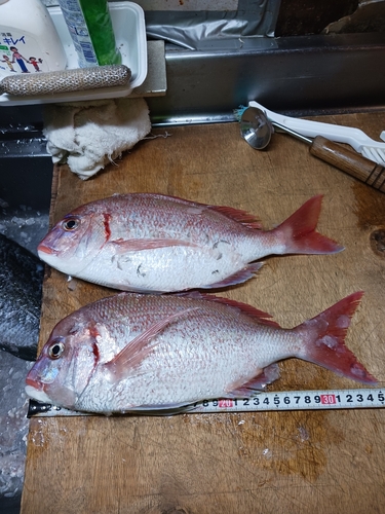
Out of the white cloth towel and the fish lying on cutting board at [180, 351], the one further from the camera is the white cloth towel.
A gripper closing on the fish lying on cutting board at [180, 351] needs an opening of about 4.4 in.
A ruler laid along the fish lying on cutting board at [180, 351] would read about 12.5 in.
